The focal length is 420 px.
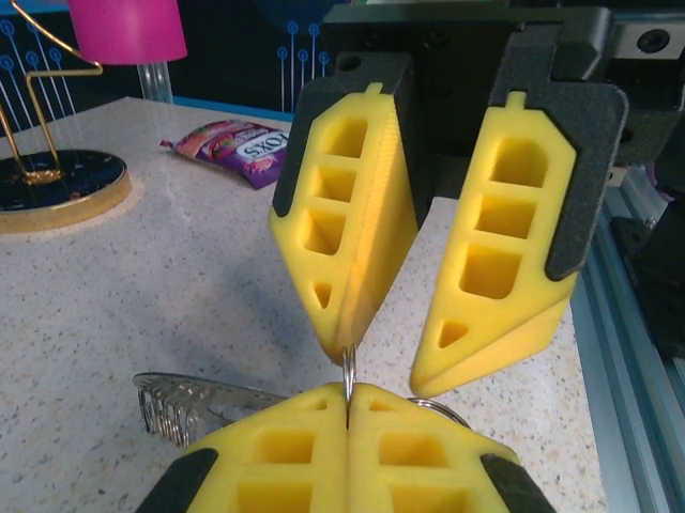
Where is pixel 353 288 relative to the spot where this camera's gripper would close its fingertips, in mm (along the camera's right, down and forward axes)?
(1, -27, 4)

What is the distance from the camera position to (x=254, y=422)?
0.073m

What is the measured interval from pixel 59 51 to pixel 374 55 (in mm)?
697

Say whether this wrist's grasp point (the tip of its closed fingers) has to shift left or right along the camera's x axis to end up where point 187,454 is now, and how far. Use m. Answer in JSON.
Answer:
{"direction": "left", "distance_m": 0.025}

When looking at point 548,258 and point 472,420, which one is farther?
point 472,420

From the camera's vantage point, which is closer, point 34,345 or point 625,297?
point 34,345

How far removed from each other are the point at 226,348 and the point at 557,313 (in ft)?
0.764

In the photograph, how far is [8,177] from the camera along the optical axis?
0.413 m

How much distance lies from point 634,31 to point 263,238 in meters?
0.325

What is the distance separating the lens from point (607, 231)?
435 millimetres

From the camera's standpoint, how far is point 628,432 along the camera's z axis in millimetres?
244

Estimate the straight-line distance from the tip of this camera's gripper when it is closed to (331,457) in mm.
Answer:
31

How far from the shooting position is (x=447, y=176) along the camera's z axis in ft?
0.473

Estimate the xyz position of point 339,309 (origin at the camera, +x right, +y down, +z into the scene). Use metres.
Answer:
(-0.001, 0.012, 0.094)

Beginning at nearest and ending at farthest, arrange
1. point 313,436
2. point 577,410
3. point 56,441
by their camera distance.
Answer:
point 313,436
point 56,441
point 577,410

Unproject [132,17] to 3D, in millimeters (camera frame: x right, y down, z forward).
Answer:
(-158, -179, 309)

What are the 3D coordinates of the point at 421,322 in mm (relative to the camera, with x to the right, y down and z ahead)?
(58, 49, 305)

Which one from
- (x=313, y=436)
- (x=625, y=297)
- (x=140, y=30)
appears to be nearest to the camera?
(x=313, y=436)

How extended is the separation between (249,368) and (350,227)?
0.193 metres

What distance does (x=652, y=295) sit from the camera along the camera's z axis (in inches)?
13.26

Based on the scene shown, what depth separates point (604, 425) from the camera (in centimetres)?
24.6

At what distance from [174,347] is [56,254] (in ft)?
0.534

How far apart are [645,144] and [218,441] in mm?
125

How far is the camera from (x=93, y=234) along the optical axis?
0.376m

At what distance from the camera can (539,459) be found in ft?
0.728

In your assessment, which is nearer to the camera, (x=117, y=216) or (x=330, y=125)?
(x=330, y=125)

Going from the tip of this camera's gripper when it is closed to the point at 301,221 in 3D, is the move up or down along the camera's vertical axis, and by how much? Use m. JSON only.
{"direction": "up", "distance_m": 0.043}
